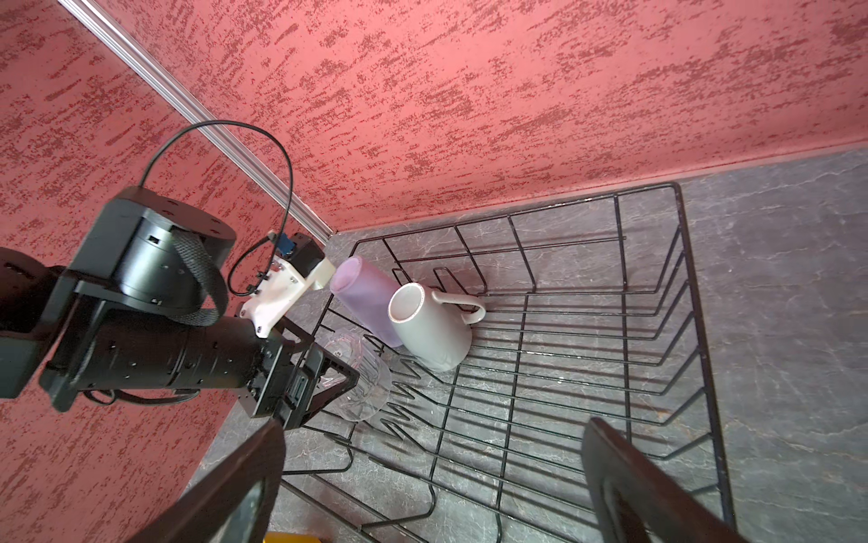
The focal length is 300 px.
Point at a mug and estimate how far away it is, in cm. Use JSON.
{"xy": [432, 326], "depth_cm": 35.7}
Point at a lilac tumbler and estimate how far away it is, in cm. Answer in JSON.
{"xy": [363, 287], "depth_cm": 40.8}
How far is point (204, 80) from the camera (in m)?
0.604
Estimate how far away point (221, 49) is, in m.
0.527
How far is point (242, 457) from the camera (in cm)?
7.8
